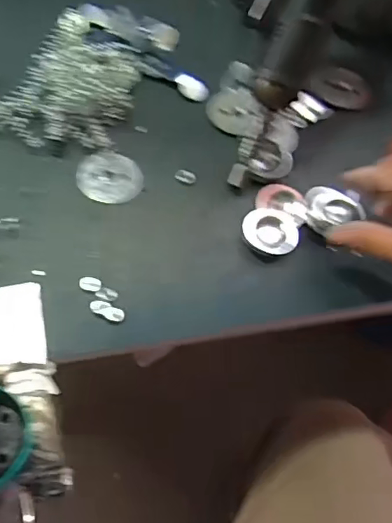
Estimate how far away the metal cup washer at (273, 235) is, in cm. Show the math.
Edges: (241, 232), (299, 232)
Physical size ≈ 4.3 cm
Size in the image = 299 - 241 = 58 px
Focal length ≈ 530 px
Distance = focal length × physical size / size in the image = 530 × 4.3 / 58 = 39.3 cm
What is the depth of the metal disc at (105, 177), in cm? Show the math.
Edges: (75, 177), (143, 177)
Physical size ≈ 5.4 cm
Size in the image = 143 - 75 = 68 px
Distance = focal length × physical size / size in the image = 530 × 5.4 / 68 = 42.1 cm
